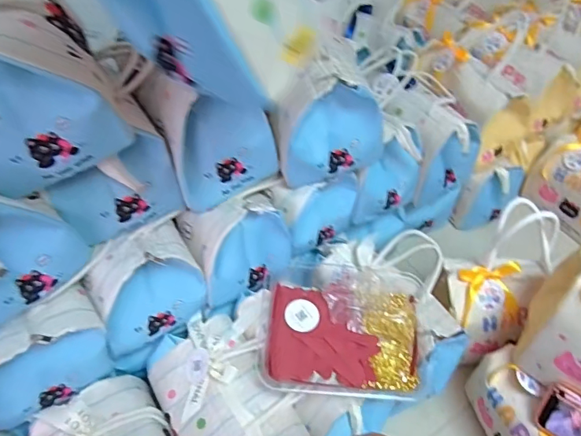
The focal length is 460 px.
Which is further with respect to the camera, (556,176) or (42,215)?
(556,176)

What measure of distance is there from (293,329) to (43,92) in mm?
458

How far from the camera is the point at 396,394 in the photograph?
687 mm

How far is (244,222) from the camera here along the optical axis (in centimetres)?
72.3

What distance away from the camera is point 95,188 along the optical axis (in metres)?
0.633

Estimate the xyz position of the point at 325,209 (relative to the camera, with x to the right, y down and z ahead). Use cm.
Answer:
(6.2, -1.5, 79.7)

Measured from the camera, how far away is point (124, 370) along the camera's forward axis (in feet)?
2.509

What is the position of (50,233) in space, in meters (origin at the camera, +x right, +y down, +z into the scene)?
(-0.292, 0.019, 0.587)

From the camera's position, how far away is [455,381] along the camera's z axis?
816 millimetres

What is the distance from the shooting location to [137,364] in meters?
0.773

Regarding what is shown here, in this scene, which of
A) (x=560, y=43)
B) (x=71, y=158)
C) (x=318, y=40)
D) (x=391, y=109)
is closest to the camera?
(x=71, y=158)

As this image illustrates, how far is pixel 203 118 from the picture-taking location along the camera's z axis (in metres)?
0.639

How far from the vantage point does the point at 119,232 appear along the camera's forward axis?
2.211ft

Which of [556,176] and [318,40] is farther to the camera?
[556,176]

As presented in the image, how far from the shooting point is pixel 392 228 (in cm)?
95.7

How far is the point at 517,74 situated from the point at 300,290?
2.332 feet

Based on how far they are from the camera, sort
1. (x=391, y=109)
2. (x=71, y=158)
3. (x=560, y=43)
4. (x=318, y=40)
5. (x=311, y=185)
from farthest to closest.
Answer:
(x=560, y=43)
(x=391, y=109)
(x=311, y=185)
(x=318, y=40)
(x=71, y=158)

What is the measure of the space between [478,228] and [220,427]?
28.57 inches

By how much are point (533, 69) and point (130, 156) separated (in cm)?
87.5

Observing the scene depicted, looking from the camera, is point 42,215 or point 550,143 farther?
point 550,143

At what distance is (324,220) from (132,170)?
33.1 centimetres

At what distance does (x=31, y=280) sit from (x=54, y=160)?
0.155 meters

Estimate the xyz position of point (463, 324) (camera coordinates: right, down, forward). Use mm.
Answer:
(291, 180, 757)
